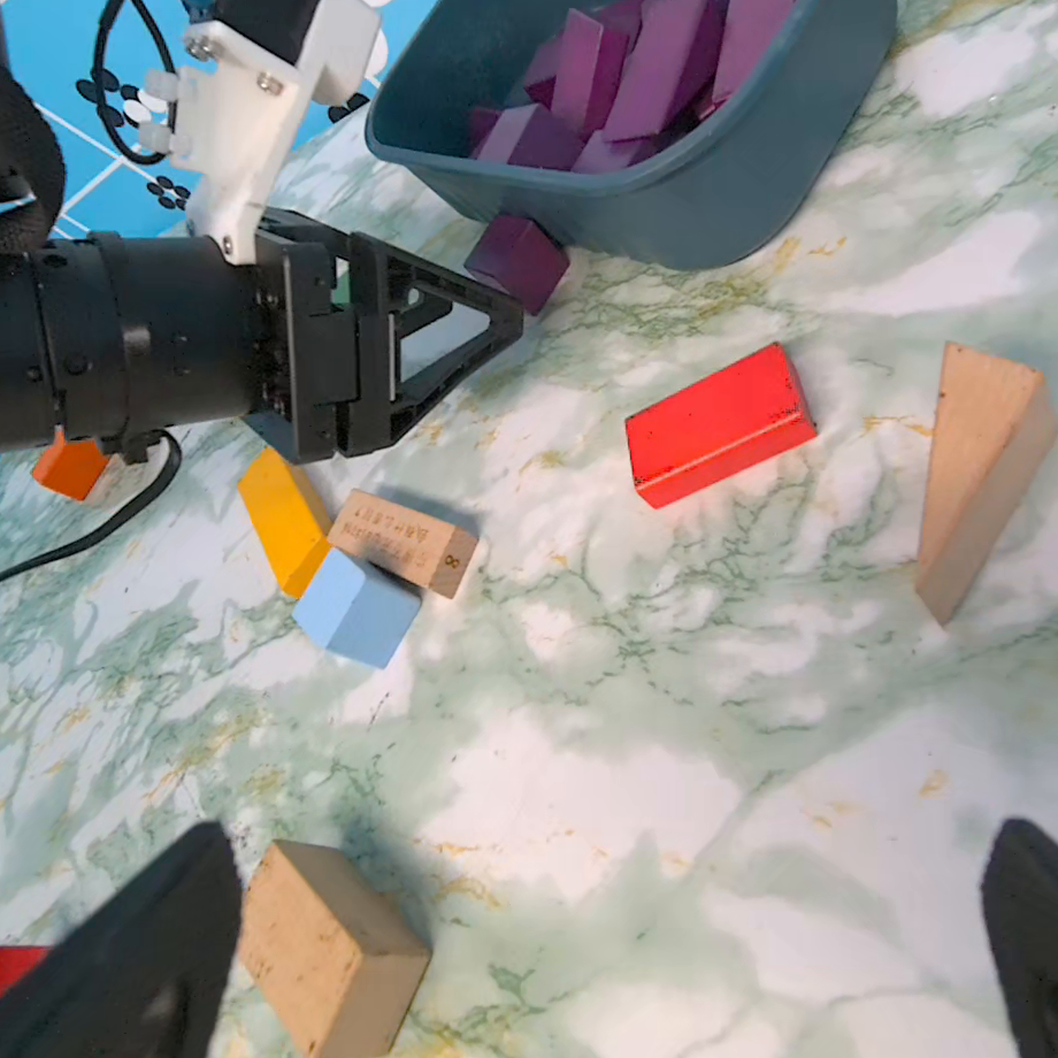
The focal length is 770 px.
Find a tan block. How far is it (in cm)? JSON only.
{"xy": [334, 944], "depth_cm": 22.0}
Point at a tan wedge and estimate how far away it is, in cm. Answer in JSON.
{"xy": [979, 480], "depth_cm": 18.2}
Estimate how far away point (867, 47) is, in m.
0.282
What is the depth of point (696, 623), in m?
0.237
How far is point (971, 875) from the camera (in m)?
0.173
